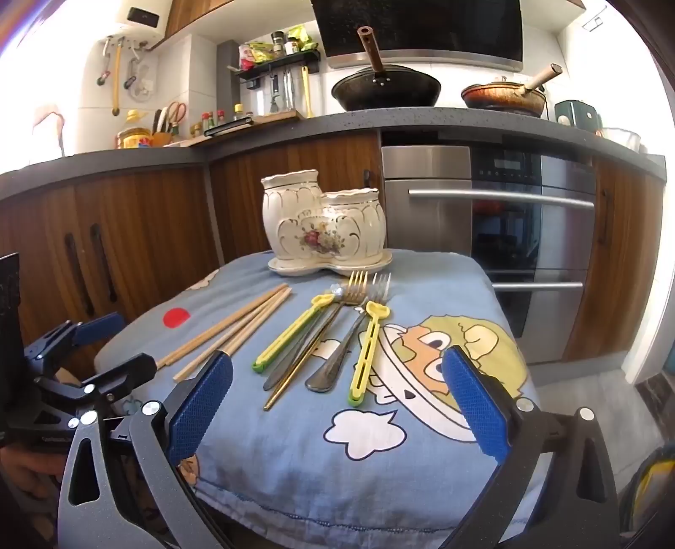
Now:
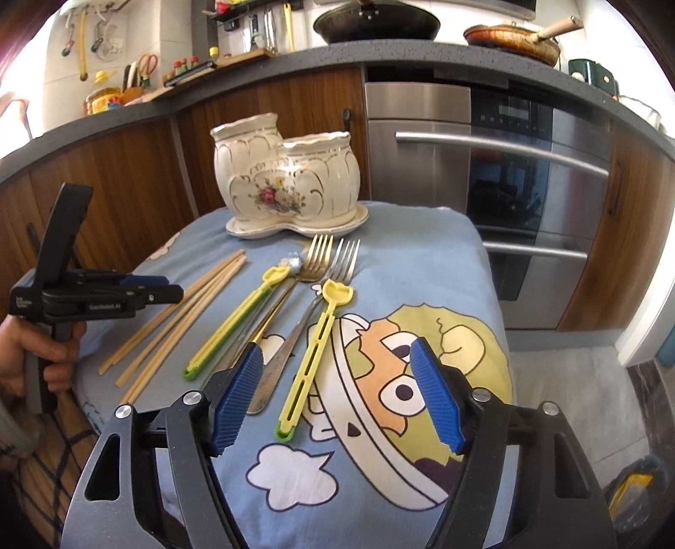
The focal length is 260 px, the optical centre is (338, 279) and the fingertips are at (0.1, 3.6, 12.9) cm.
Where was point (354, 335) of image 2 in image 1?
[396, 336]
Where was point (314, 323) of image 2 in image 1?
[363, 331]
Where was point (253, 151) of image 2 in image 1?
[300, 200]
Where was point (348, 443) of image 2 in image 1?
[407, 403]
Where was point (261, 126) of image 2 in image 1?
[306, 179]
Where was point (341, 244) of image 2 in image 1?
[375, 277]
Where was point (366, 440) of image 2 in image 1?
[421, 400]
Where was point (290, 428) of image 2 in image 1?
[360, 394]
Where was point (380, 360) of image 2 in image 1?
[420, 350]
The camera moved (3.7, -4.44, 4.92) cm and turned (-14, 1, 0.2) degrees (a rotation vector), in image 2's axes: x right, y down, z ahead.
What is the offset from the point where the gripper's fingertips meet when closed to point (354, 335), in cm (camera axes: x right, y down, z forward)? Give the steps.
In image 1: (396, 336)
Lens distortion: small
Without the rotation = (396, 336) rotated by (14, -1, -0.2) degrees = (390, 271)
Disparity in y = 271 - 335 = -64 px
Pixels from centre = 271 - 279 = -8 px
Depth = (focal length · move down - pixels from centre · move ahead) / disparity = (260 · (-4.44) - (-8) · 4.92) / (-64) = (-1154.4 - (-39.36)) / (-64) = -1115.04 / (-64) = 17.4 cm
Right of the camera = (x - centre x) · depth / focal length = (354 - 338) · 17.4 / 260 = 1.1 cm
Down from the camera = (y - centre y) · depth / focal length = (335 - 279) · 17.4 / 260 = 3.7 cm
Offset = (right, down, depth) - fingertips = (1.1, 3.7, 17.4) - (0.1, 3.6, 12.9) = (1.0, 0.1, 4.5) cm
Is that point where the fingertips would close? no
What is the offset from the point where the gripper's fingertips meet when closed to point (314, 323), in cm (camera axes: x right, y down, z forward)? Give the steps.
In image 1: (363, 331)
Lens distortion: small
Without the rotation = (363, 331) rotated by (14, -1, -0.2) degrees = (358, 267)
Disparity in y = 267 - 323 = -56 px
Pixels from centre = 267 - 279 = -12 px
Depth = (focal length · move down - pixels from centre · move ahead) / disparity = (260 · (-4.44) - (-12) · 4.92) / (-56) = (-1154.4 - (-59.04)) / (-56) = -1095.36 / (-56) = 19.6 cm
Right of the camera = (x - centre x) · depth / focal length = (314 - 338) · 19.6 / 260 = -1.8 cm
Down from the camera = (y - centre y) · depth / focal length = (323 - 279) · 19.6 / 260 = 3.3 cm
Offset = (right, down, depth) - fingertips = (-1.8, 3.3, 19.6) - (0.1, 3.6, 12.9) = (-1.9, -0.3, 6.7) cm
Is that point where the fingertips would close? no
